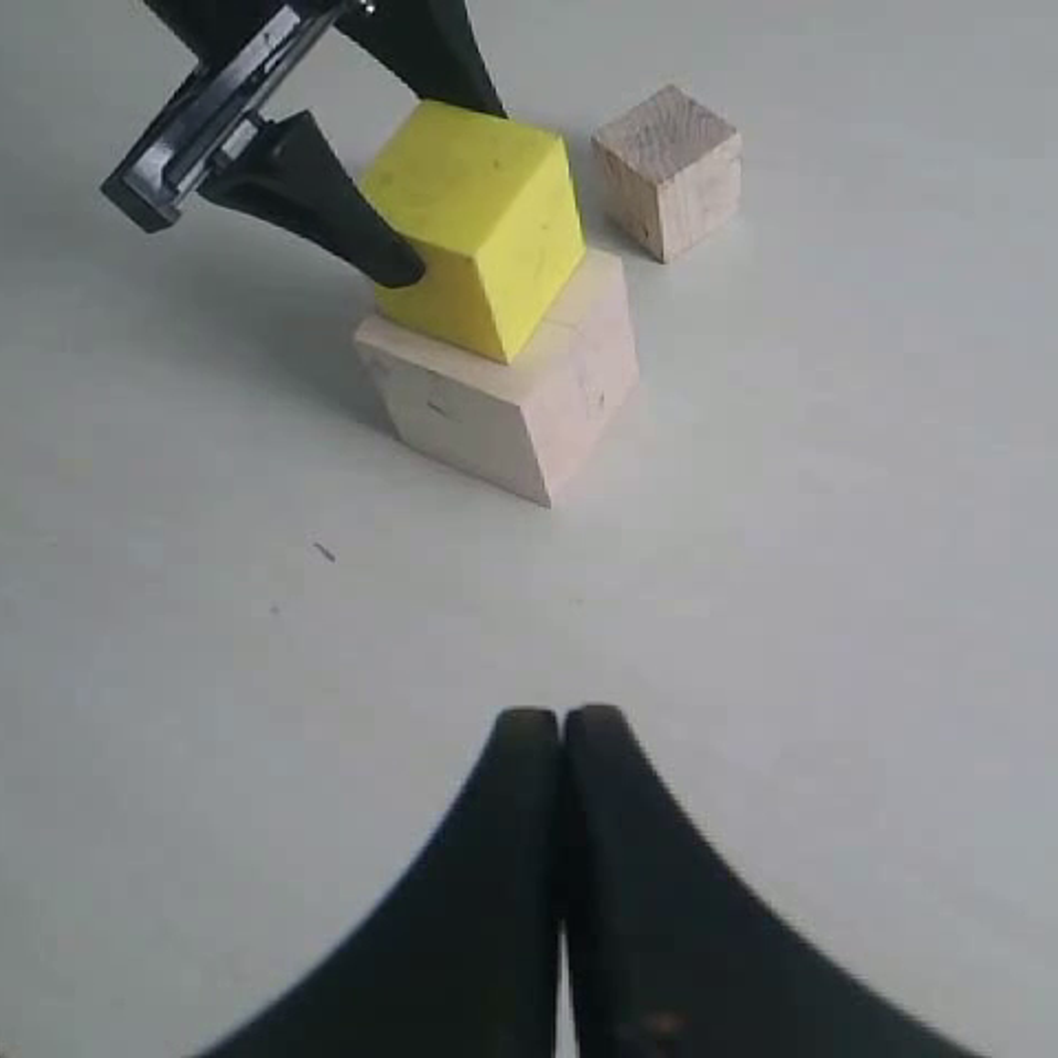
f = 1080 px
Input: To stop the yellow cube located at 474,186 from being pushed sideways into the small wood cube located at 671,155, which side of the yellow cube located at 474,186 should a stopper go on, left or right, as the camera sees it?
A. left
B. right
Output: B
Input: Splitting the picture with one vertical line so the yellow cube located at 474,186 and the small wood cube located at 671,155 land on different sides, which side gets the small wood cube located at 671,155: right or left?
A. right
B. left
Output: A
